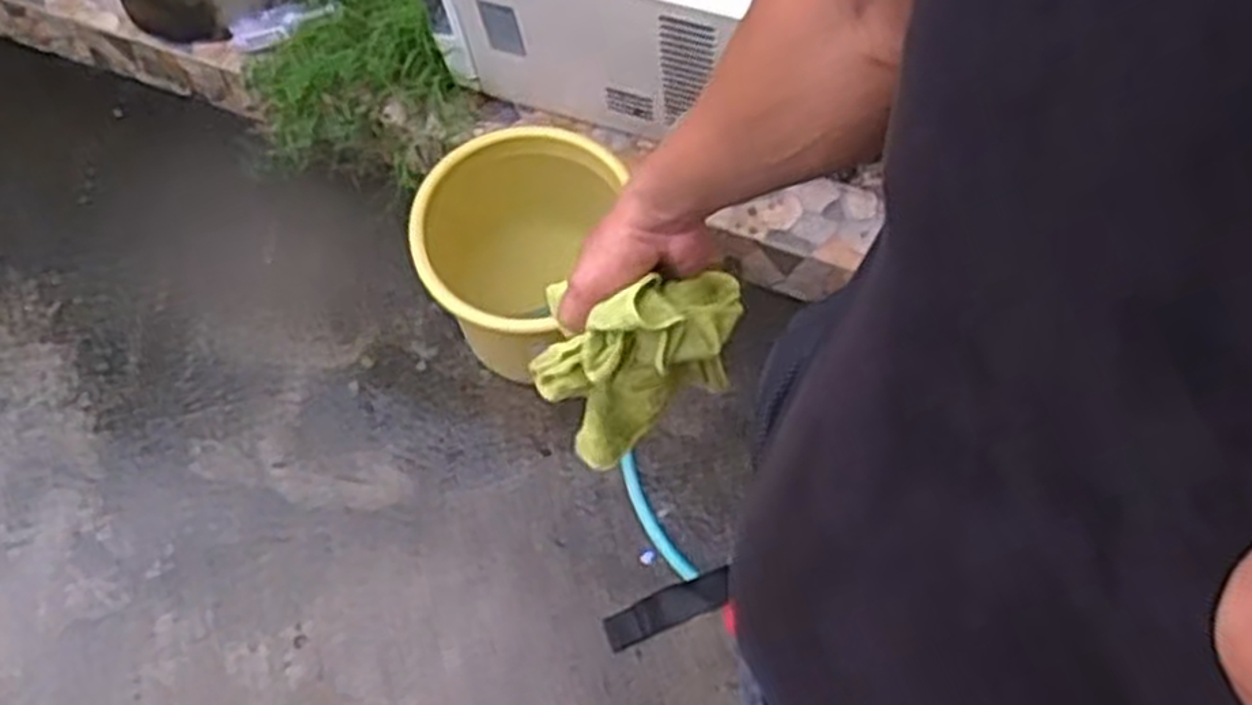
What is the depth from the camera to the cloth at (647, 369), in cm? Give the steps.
Opposite edges: (547, 401), (732, 274)
Real size across the view ≈ 17.8 cm
Size in pixels = √((732 - 547)² + (401 - 274)²) = 224 px
Focal length ≈ 1060 px
Depth = focal length · real size / size in pixels = 1060 · 17.8 / 224 = 84.2 cm
